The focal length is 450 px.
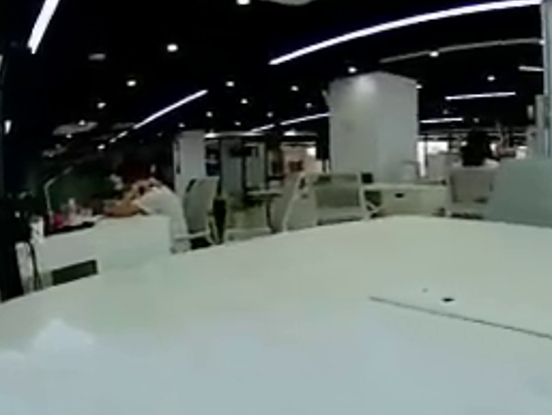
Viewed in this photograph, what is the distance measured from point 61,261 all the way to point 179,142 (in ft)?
13.217

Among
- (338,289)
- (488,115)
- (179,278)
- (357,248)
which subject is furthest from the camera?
(488,115)

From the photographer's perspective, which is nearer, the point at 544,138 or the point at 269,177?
the point at 544,138

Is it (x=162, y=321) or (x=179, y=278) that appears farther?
(x=179, y=278)

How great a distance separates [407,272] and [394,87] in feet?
17.989

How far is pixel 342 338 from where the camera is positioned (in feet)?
0.915

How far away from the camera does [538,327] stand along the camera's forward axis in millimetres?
254

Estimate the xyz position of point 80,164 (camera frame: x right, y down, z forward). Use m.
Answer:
(-2.783, -0.755, 5.981)

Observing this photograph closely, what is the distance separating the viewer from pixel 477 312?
29.9cm

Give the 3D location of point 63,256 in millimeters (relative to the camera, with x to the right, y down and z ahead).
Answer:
(-976, 146, 1893)

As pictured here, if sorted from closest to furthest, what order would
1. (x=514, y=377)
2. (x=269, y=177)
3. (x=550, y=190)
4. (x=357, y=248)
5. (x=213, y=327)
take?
(x=514, y=377) → (x=213, y=327) → (x=357, y=248) → (x=550, y=190) → (x=269, y=177)

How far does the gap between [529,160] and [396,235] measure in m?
0.470

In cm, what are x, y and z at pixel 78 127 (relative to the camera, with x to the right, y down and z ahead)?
(-288.7, -128.0, 603.9)

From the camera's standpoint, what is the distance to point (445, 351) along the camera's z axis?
9.31 inches

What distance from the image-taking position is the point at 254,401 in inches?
8.04

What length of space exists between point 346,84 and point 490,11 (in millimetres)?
2093

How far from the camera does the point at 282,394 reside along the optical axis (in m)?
0.207

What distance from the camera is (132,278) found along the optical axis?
23.43 inches

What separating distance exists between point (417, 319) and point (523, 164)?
82.0 centimetres

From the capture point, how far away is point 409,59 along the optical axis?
5.446 m

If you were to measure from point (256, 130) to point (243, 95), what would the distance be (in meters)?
0.478

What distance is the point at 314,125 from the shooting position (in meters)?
5.590

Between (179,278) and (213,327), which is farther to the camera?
(179,278)
